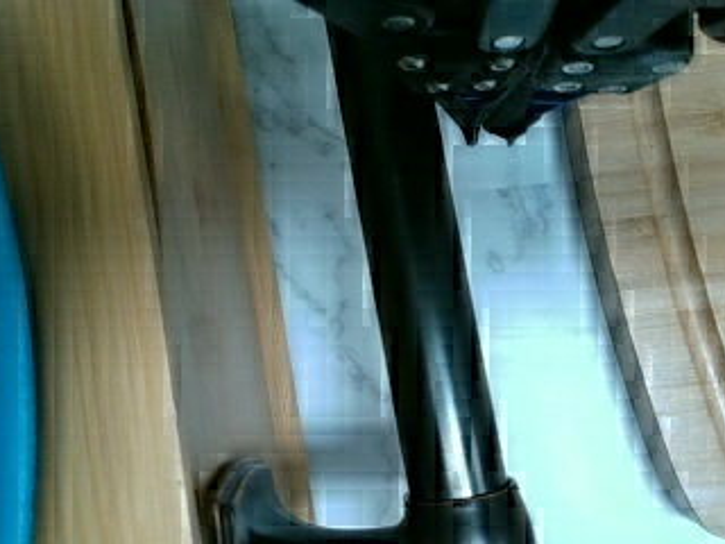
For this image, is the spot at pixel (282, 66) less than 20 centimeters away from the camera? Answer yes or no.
no
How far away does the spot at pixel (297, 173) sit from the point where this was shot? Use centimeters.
approximately 28.2 centimeters
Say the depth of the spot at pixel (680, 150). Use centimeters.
approximately 23.4 centimeters
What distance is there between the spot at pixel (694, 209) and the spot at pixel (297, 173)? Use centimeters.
approximately 14.5 centimeters
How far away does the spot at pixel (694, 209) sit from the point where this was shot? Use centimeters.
approximately 23.2 centimeters
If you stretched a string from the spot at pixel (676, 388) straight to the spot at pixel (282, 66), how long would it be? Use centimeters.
approximately 19.0 centimeters
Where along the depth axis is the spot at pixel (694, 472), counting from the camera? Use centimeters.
approximately 23.6 centimeters
